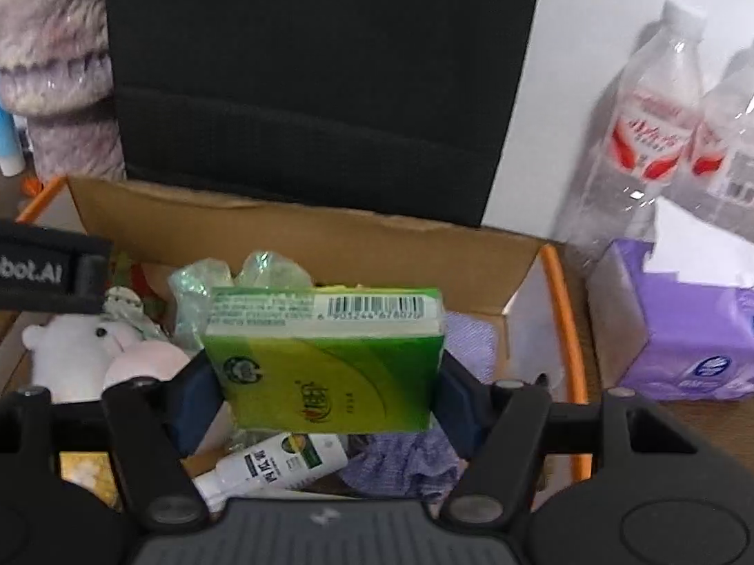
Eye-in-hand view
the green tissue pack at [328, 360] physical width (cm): 6
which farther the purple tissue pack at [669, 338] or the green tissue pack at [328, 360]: purple tissue pack
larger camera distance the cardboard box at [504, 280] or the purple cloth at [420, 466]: cardboard box
